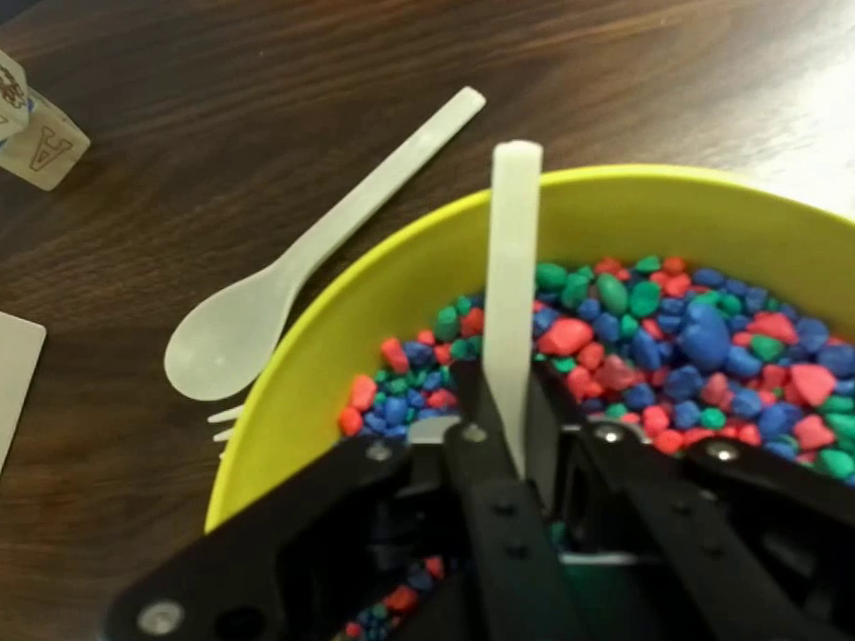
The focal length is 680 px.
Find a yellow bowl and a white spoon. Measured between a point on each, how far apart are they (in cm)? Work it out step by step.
Yellow bowl: at (659, 212), depth ≈ 17.3 cm
White spoon: at (511, 258), depth ≈ 15.9 cm
Difference in the image plane ≈ 4.2 cm
Depth difference = 17.3 − 15.9 = 1.4 cm
Straight-line distance = √(difference in the image plane² + depth difference²) = √(4.2² + 1.4²) = 4.4 cm
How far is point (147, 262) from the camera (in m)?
0.265
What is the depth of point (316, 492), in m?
0.108
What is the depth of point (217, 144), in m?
0.270
